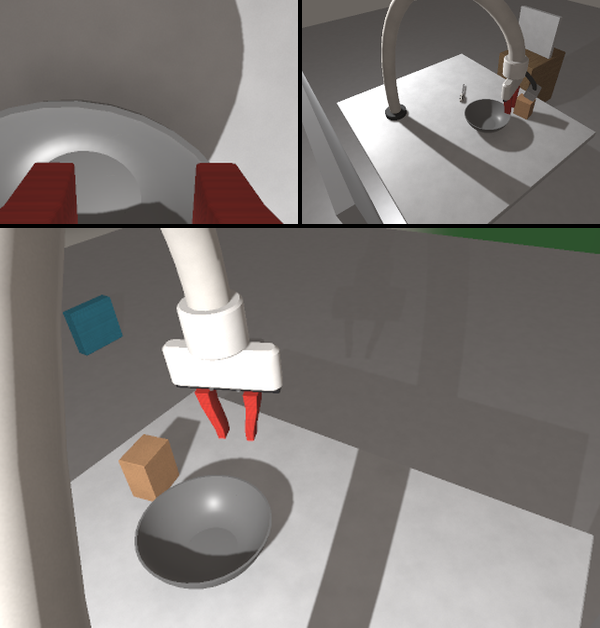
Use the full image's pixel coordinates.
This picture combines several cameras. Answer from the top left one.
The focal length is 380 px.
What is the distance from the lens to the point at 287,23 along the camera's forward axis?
224mm

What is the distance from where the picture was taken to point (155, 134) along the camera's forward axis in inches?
8.28

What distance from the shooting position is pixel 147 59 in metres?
0.227

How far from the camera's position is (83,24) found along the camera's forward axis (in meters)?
0.219

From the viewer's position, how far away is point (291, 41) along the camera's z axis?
228 mm

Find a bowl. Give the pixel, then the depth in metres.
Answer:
(115, 206), 0.258 metres

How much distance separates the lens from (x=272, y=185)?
0.262 meters

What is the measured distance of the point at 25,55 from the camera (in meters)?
0.223
